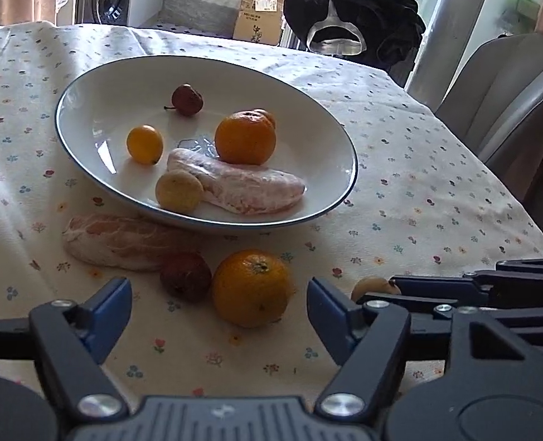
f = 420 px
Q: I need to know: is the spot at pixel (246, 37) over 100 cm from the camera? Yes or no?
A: Yes.
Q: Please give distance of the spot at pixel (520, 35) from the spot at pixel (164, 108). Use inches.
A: ~47.4 in.
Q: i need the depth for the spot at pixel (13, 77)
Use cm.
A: ~30.5 cm.
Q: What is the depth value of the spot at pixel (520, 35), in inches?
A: ~39.9 in.
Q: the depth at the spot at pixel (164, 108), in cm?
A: ~31.6 cm.
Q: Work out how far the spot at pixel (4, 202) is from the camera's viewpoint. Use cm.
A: ~20.1 cm.
